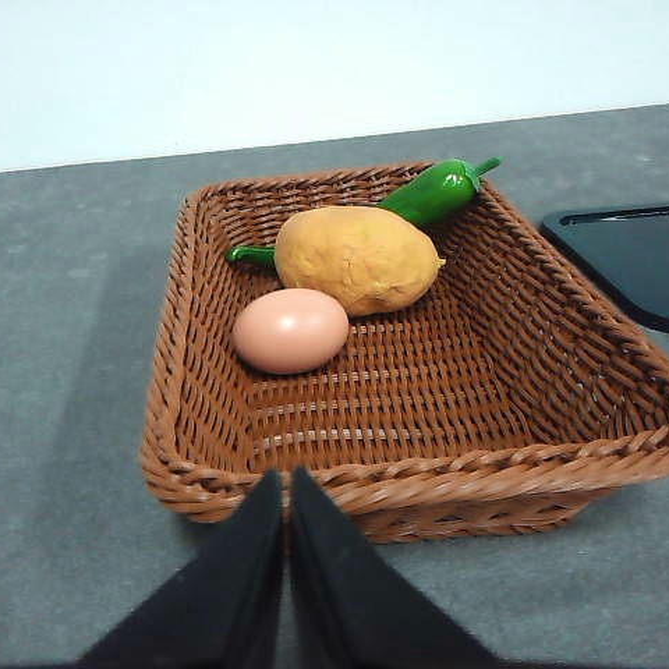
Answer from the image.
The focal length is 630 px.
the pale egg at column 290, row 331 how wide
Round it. Probably around 6 centimetres.
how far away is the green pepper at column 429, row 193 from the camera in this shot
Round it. The green pepper at column 429, row 193 sits about 39 centimetres away.
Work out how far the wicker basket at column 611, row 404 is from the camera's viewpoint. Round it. 25 centimetres.
